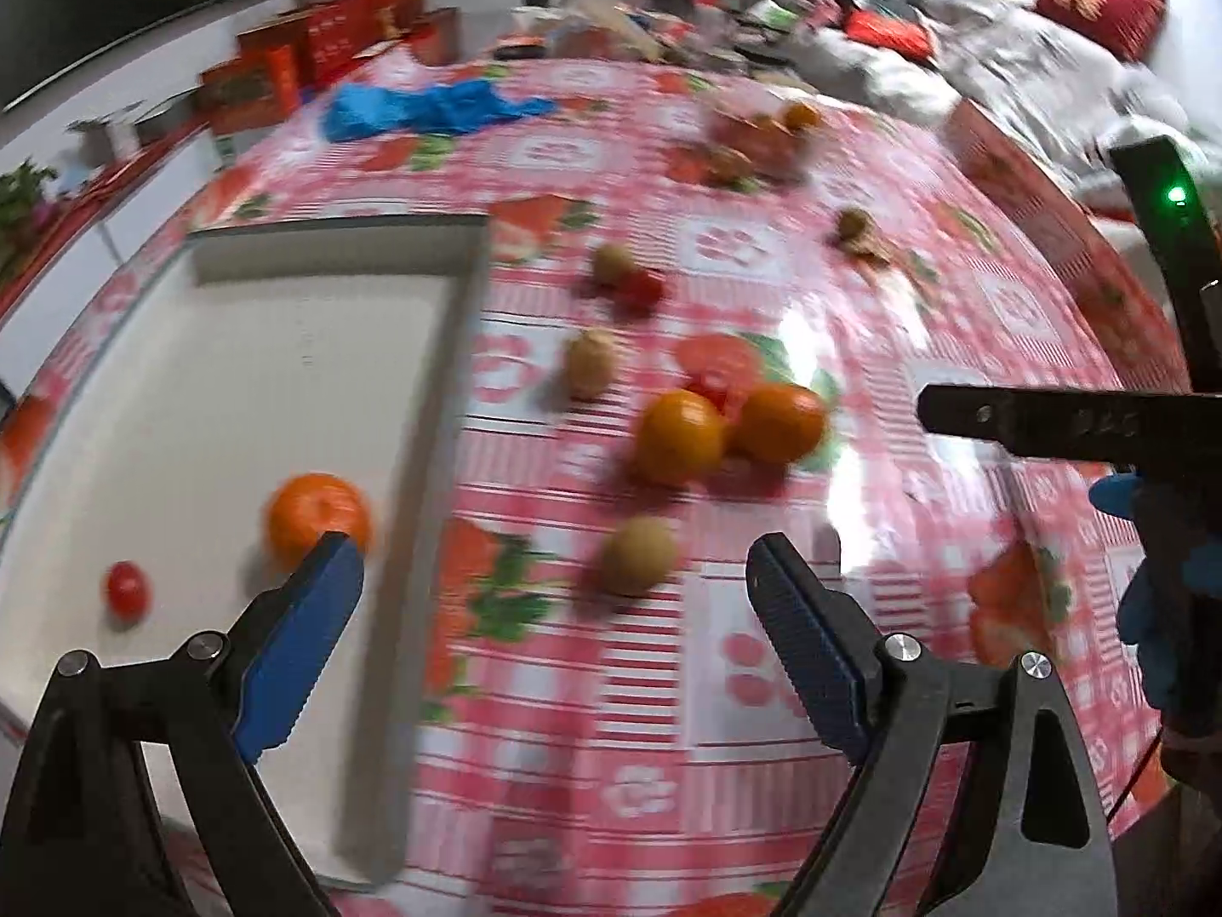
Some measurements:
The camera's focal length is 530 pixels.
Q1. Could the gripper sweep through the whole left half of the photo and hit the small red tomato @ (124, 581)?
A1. yes

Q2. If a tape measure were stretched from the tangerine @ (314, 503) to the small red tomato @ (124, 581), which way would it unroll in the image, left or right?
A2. left

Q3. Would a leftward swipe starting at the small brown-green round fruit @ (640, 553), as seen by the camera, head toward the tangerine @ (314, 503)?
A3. yes

